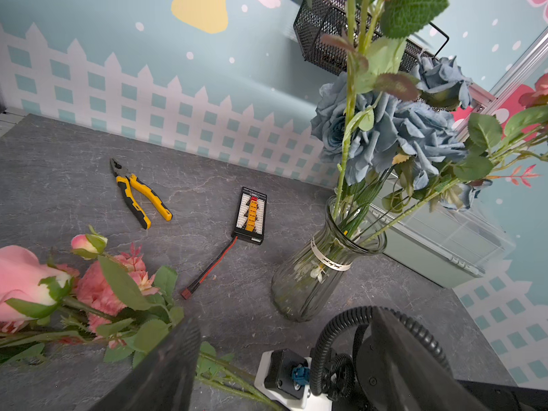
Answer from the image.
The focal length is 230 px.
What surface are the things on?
A dark grey tabletop.
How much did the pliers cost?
Can't tell from the photo.
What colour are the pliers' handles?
Yellow and black.
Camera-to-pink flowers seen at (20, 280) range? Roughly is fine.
roughly 242 mm
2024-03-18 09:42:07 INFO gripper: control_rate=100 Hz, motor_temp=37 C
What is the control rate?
100 Hz.
